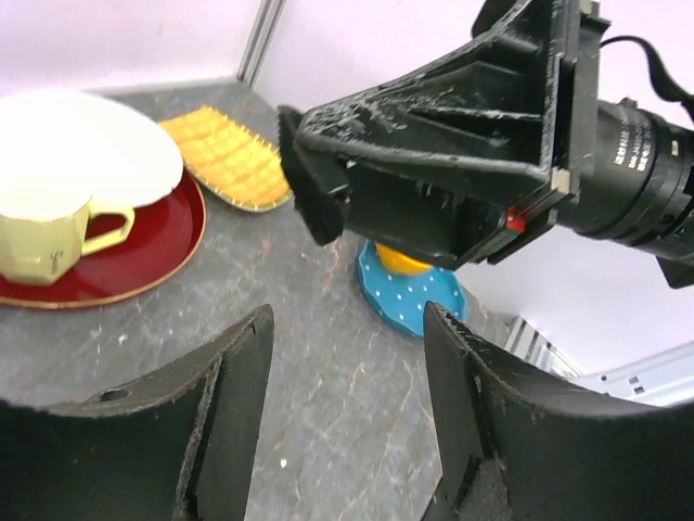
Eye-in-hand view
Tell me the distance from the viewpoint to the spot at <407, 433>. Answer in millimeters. 514 mm from the camera.
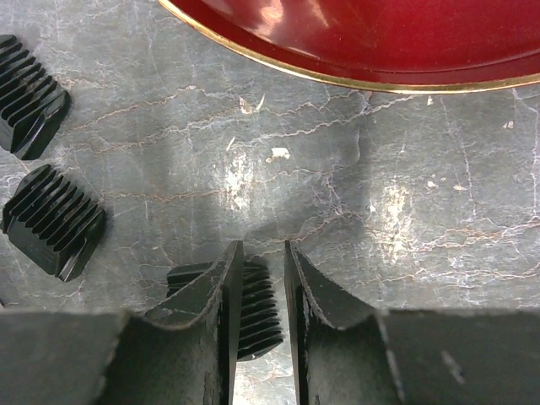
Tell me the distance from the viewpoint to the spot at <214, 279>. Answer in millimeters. 99 mm from the camera.
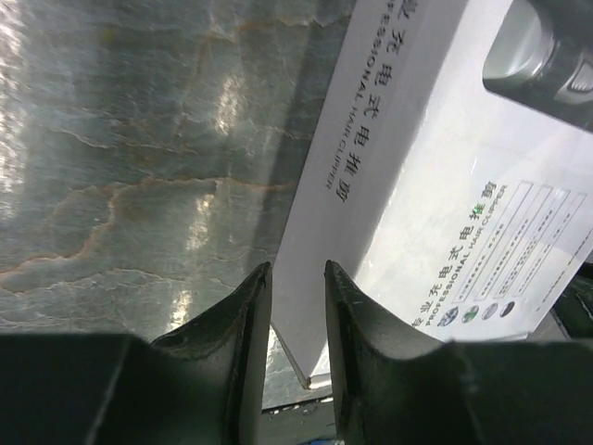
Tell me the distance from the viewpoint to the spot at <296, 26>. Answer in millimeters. 151 mm from the camera.
